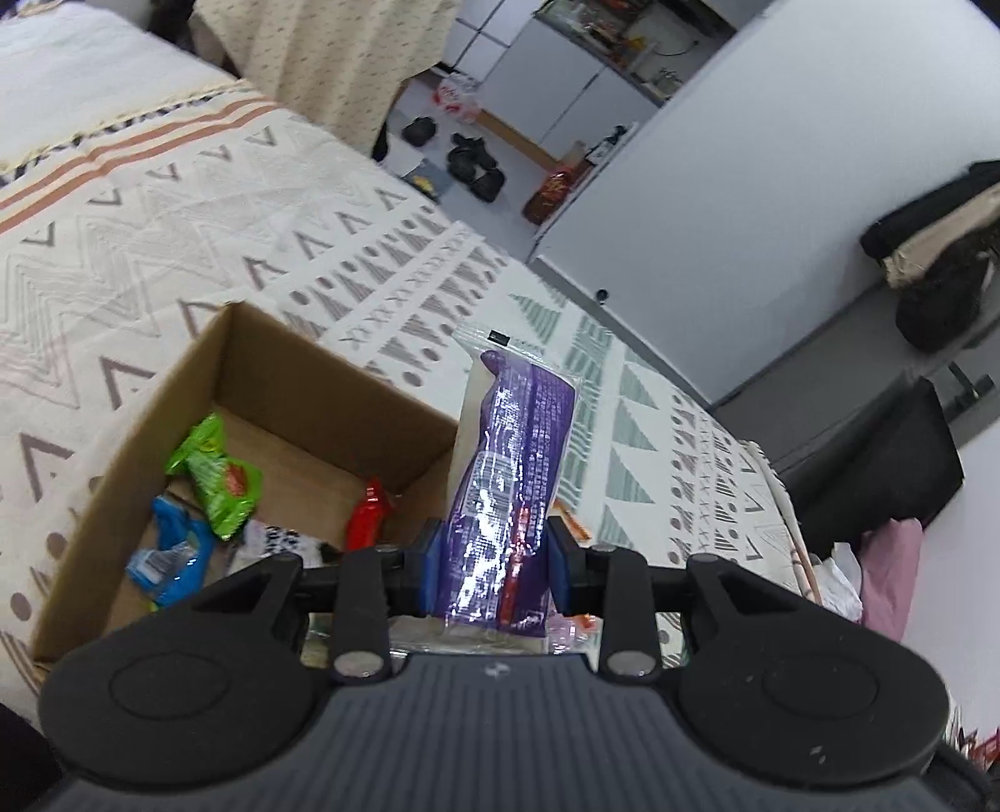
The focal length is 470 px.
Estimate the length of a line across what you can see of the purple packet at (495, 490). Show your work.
Physical span ~ 2.9 cm
Opposite edges: (459, 486), (552, 498)
Apparent span = sqrt((552 - 459)**2 + (498 - 486)**2) = 94 px
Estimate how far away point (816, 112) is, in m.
0.935
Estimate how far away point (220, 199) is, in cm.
37.6
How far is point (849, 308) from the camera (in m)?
1.283
